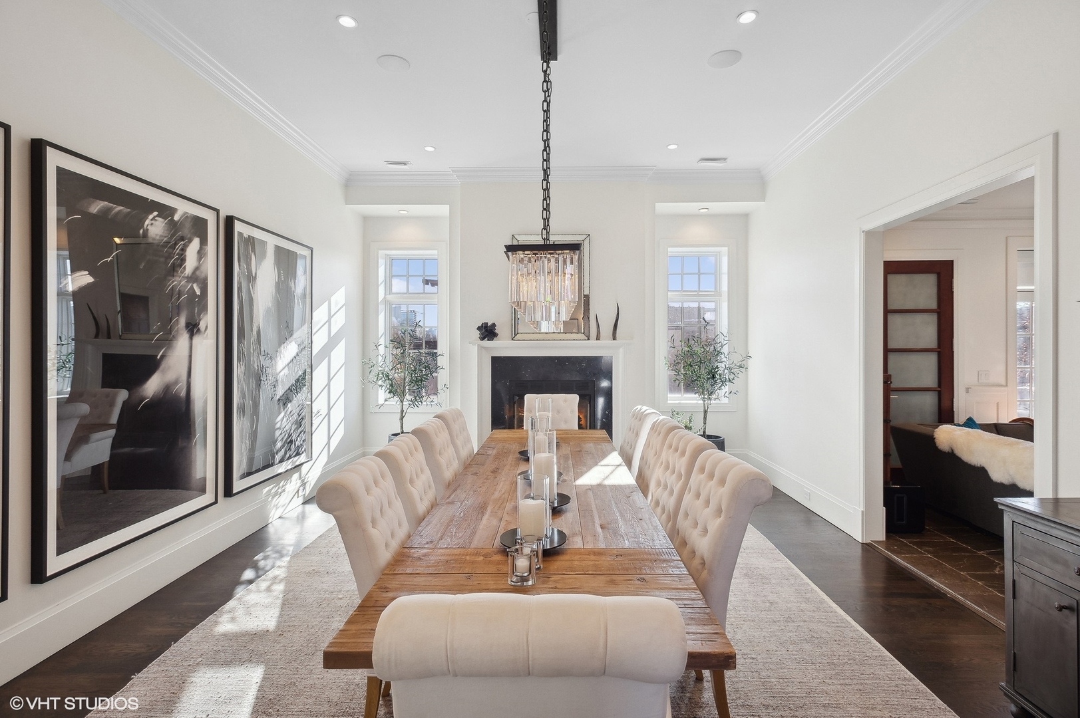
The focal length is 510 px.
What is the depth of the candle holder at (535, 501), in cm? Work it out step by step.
Edge pixels: (531, 471), (533, 536)
True size ≈ 24.9 cm
Size in the image = sqrt((533 - 531)^2 + (536 - 471)^2) = 65 px
Depth = focal length * true size / size in the image = 510 * 24.9 / 65 = 195.4 cm
